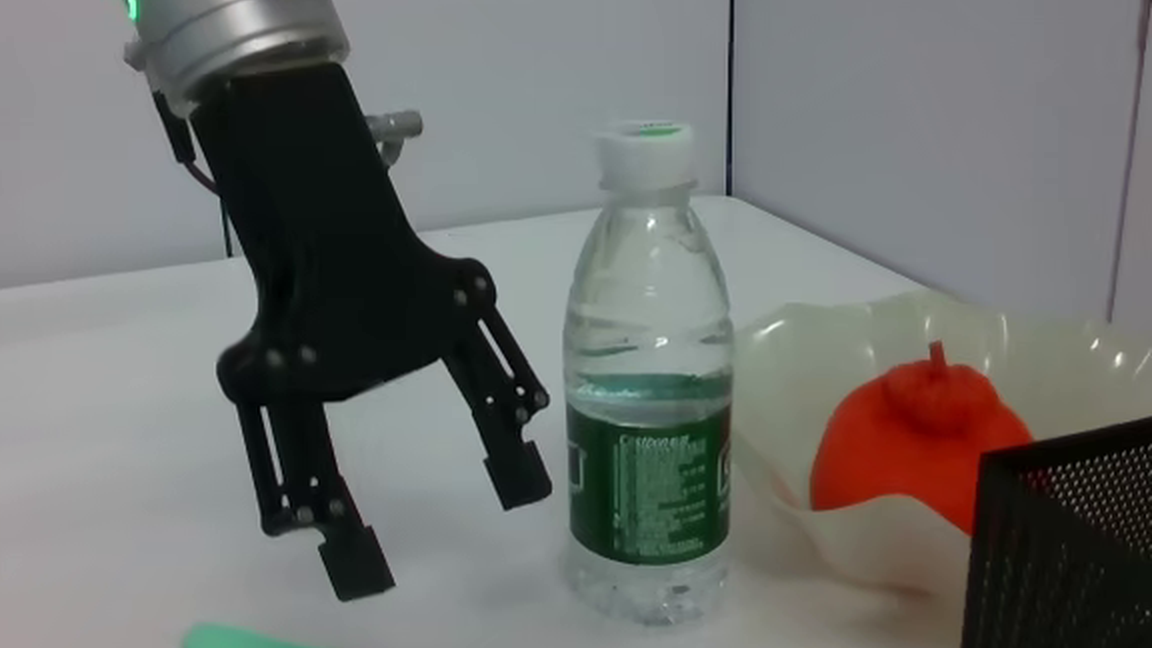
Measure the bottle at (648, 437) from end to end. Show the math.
Physical size ≈ 17.7 cm
Endpoints: (648, 123), (648, 623)
Size in the image = 623 - 123 = 500 px
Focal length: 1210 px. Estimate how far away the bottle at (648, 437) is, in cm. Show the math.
Depth = focal length · physical size / size in the image = 1210 · 17.7 / 500 = 42.8 cm
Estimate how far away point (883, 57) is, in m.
0.770
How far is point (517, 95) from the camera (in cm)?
90.5
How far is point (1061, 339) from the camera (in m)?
0.552
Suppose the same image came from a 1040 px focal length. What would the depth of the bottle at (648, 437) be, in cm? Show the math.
Depth = focal length · physical size / size in the image = 1040 · 17.7 / 500 = 36.8 cm
